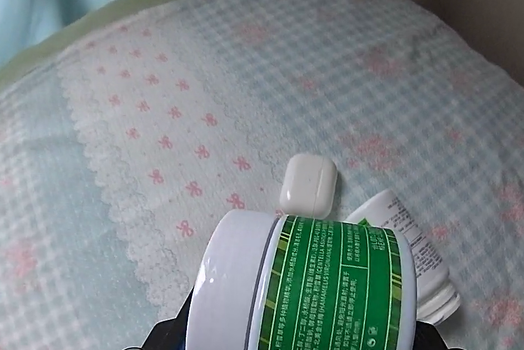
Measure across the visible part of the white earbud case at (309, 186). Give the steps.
True size ≈ 4.4 cm
Opposite edges: (282, 182), (335, 191)
Size in pixels = √((335 - 282)² + (191 - 182)²) = 54 px
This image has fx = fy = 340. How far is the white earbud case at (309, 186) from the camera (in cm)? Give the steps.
Distance from the camera = focal length × true size / size in pixels = 340 × 4.4 / 54 = 27.7 cm
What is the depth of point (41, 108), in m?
0.319
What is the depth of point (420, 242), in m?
0.236
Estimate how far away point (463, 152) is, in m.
0.317
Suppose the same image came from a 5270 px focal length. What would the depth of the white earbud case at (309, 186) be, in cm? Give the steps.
Distance from the camera = focal length × true size / size in pixels = 5270 × 4.4 / 54 = 429.4 cm
